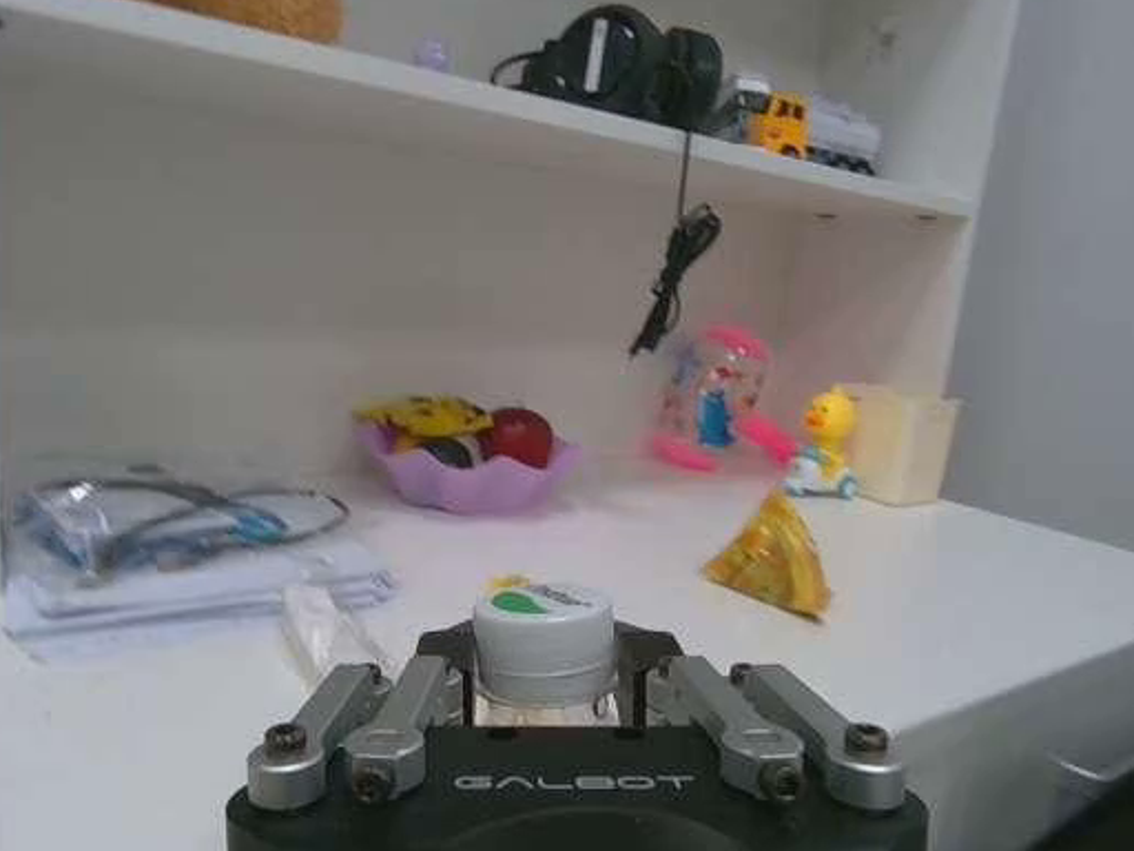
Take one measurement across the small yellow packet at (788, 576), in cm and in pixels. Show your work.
Actual size ~ 7.9 cm
Opposite edges: (742, 533), (824, 610)
Size in the image = sqrt((824 - 742)**2 + (610 - 533)**2) = 112 px
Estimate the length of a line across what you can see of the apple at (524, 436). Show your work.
Actual size ~ 6.3 cm
Opposite edges: (489, 428), (552, 443)
Size in the image = sqrt((552 - 489)**2 + (443 - 428)**2) = 65 px
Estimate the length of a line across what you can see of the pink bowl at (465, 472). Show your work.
Actual size ~ 16.5 cm
Opposite edges: (380, 464), (559, 481)
Size in the image = sqrt((559 - 380)**2 + (481 - 464)**2) = 180 px
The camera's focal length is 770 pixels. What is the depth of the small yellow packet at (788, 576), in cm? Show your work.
Depth = focal length * actual size / size in the image = 770 * 7.9 / 112 = 54.3 cm
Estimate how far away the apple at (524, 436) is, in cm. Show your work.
Depth = focal length * actual size / size in the image = 770 * 6.3 / 65 = 74.6 cm
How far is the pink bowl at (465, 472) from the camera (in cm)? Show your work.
Depth = focal length * actual size / size in the image = 770 * 16.5 / 180 = 70.6 cm
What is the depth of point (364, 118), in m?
0.614
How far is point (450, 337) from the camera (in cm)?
80.1
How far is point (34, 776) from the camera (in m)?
0.306
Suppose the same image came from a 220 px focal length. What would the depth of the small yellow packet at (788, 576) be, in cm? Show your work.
Depth = focal length * actual size / size in the image = 220 * 7.9 / 112 = 15.5 cm
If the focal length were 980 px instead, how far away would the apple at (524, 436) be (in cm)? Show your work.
Depth = focal length * actual size / size in the image = 980 * 6.3 / 65 = 95.0 cm
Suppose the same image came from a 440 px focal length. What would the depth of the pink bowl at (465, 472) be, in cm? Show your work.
Depth = focal length * actual size / size in the image = 440 * 16.5 / 180 = 40.3 cm
